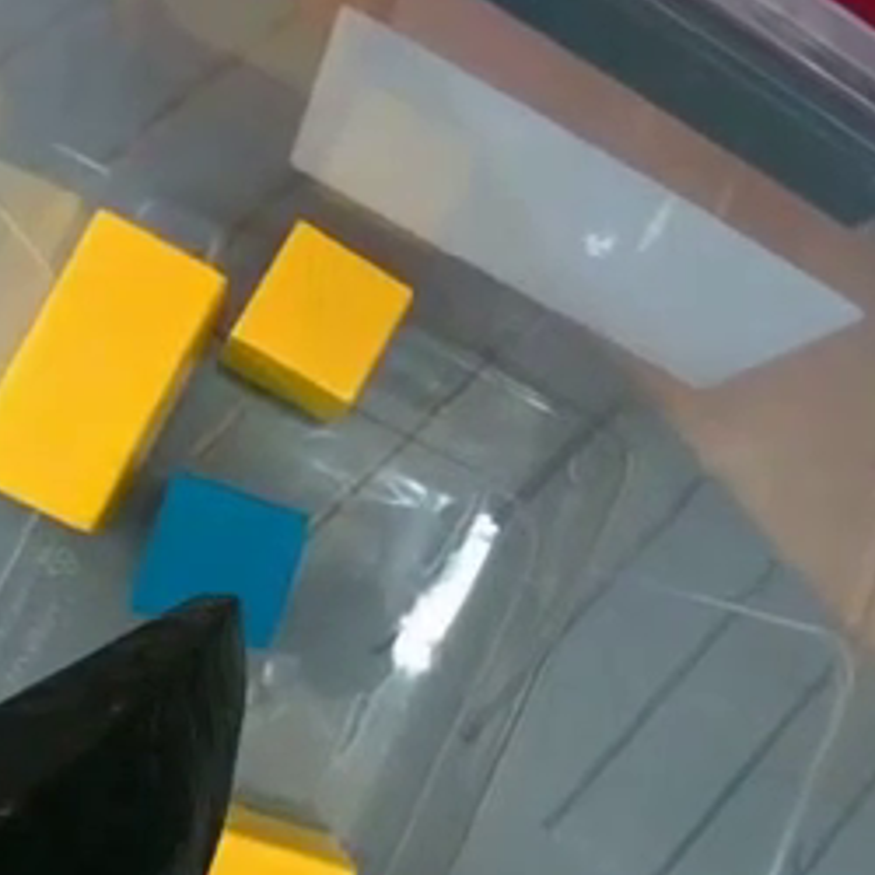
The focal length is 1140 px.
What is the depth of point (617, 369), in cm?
30.5
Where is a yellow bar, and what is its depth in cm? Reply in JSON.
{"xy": [96, 365], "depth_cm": 23.3}
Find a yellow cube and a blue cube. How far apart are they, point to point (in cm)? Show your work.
Yellow cube: pixel (313, 323), depth ≈ 24.8 cm
Blue cube: pixel (211, 551), depth ≈ 25.4 cm
Offset across the image ≈ 5.5 cm
Depth offset = 25.4 - 24.8 = 0.6 cm
Distance = sqrt(offset across the image^2 + depth offset^2) = sqrt(5.5^2 + 0.6^2) = 5.5 cm
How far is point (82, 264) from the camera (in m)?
0.233
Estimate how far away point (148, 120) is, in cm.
26.0
